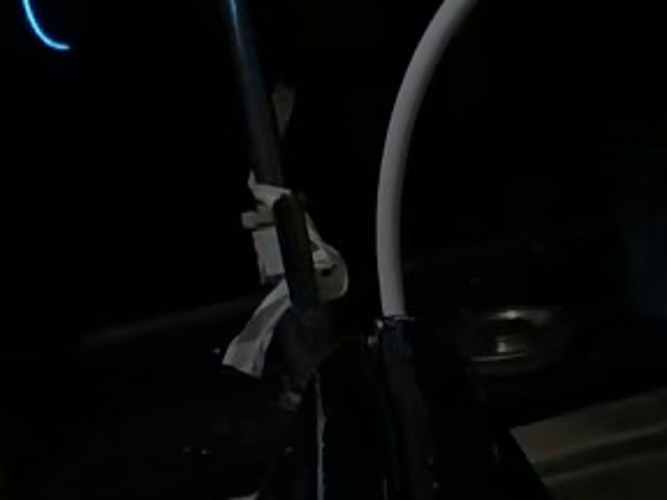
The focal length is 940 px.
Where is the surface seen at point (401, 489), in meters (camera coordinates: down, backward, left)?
(0.020, -0.080, -0.006)

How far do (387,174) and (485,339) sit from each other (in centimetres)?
14.6

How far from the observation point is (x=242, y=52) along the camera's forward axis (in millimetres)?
460

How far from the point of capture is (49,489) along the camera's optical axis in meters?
0.482

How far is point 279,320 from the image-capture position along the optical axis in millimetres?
461

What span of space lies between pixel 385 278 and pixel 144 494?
0.159 metres

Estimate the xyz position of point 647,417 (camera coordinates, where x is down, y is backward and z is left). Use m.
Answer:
(0.081, -0.468, -0.153)

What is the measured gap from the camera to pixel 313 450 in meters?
0.084

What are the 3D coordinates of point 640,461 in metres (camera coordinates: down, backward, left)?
(0.098, -0.449, -0.144)

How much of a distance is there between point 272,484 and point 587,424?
1.356ft

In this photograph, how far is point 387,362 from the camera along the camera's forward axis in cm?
9.5

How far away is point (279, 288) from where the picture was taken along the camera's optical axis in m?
0.462

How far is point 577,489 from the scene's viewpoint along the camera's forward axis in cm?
45.0

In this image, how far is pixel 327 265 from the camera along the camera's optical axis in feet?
1.486

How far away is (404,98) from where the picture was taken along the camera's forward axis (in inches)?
15.69
